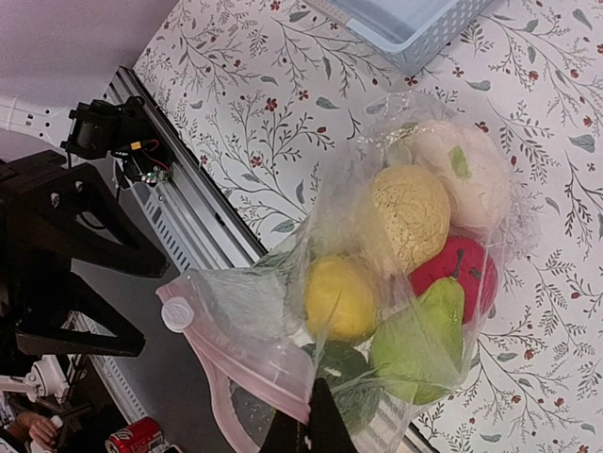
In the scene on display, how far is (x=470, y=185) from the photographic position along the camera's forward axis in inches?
8.60

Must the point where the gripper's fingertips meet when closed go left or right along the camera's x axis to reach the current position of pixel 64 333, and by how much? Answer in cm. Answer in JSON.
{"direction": "left", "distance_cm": 13.5}

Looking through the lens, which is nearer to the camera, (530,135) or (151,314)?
(530,135)

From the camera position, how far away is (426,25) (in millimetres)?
233

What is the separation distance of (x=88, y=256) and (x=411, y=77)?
34.4 centimetres

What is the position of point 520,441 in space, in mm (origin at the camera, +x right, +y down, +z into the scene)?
(259, 257, 260)

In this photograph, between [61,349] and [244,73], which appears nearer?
[61,349]

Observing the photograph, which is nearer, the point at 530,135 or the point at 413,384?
the point at 413,384

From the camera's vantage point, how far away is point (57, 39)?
404mm

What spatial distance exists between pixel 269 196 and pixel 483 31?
0.33 metres

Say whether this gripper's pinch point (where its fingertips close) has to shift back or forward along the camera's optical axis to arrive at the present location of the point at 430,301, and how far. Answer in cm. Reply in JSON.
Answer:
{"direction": "forward", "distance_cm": 9.7}

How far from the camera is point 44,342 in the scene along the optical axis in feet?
0.43

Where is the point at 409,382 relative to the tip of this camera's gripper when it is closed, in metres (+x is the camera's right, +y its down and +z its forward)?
(0.066, 0.048, 0.087)

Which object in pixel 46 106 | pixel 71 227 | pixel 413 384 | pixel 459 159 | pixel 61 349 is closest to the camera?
pixel 71 227

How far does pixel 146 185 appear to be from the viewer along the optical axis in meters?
0.50

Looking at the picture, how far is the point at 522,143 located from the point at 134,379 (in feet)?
2.46

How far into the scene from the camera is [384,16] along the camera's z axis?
0.33 m

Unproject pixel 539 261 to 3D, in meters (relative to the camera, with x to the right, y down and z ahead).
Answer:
(0.241, 0.038, 0.265)

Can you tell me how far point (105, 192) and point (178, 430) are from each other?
1.806 feet

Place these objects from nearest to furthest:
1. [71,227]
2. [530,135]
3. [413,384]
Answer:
[71,227] → [413,384] → [530,135]

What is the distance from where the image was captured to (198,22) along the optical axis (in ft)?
1.51

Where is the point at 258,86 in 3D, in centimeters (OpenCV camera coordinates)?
(-6.0, -18.6, 40.5)

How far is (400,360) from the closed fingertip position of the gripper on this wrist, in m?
0.12

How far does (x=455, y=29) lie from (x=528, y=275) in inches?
10.59

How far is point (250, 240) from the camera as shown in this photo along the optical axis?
0.41m

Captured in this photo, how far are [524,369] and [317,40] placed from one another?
46.3 cm

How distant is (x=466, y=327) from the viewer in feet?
0.63
